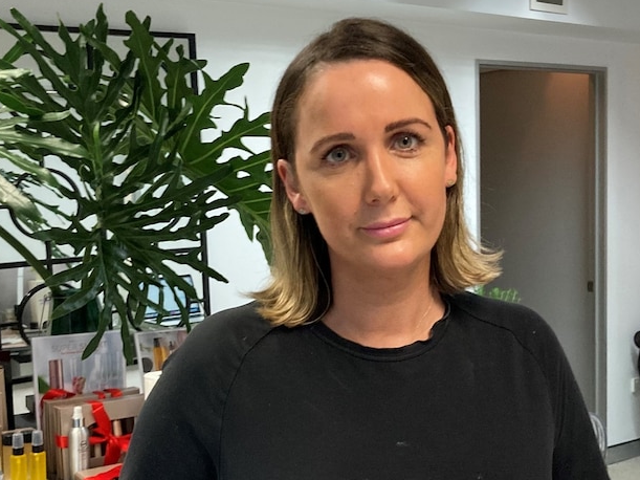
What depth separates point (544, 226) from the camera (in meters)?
5.23

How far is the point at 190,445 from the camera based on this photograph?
3.44 feet

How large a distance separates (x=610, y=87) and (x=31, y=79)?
3794mm

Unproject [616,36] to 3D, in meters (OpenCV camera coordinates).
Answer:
(1.65, -1.13, 4.64)

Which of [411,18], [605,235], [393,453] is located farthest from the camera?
[605,235]

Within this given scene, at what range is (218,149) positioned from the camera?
1994 mm

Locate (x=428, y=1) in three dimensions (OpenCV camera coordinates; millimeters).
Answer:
(481, -1053, 3696)

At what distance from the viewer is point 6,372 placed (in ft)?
7.56

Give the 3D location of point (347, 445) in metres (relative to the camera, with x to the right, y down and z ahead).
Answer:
(0.03, 0.25, 1.02)

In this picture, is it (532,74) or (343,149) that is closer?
(343,149)

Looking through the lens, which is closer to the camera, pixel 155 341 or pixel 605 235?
pixel 155 341

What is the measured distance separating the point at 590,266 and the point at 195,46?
8.97 ft

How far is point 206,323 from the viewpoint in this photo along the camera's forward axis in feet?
3.72

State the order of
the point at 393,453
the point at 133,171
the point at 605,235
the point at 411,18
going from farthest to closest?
the point at 605,235, the point at 411,18, the point at 133,171, the point at 393,453

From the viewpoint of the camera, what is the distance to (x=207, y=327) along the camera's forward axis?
112 centimetres

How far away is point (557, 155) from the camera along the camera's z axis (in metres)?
5.13

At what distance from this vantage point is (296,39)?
3731 millimetres

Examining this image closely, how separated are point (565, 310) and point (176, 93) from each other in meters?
3.74

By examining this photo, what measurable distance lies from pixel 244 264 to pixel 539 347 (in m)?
2.56

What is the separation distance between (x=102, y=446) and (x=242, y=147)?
0.85 meters

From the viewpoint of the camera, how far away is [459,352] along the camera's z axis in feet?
3.63

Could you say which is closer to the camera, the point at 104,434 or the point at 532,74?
the point at 104,434

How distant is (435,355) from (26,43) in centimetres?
124
